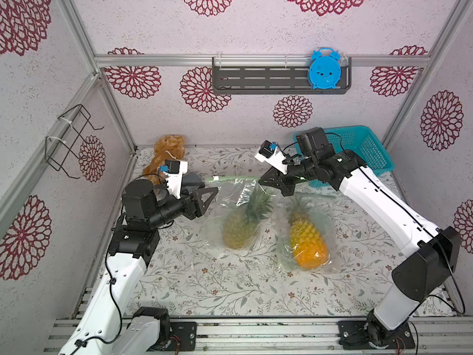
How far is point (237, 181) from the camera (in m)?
0.733
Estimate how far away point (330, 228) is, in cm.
96.1
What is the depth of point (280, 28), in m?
0.884
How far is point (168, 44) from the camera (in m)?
0.920
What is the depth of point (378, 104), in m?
1.123
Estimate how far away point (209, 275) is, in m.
0.869
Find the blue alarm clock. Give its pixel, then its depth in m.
(324, 70), 0.902 m
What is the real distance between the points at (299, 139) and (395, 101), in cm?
71.6
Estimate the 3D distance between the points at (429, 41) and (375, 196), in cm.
74.6
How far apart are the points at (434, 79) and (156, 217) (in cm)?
106.0
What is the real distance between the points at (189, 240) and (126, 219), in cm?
41.4
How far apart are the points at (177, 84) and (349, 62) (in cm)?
63.5
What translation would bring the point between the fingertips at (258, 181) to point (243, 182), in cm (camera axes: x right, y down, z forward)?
-4.4, 0.1, -1.5
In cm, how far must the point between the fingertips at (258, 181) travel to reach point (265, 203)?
8.3
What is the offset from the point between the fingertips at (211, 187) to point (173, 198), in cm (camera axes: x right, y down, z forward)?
-8.1, 2.0, -7.8
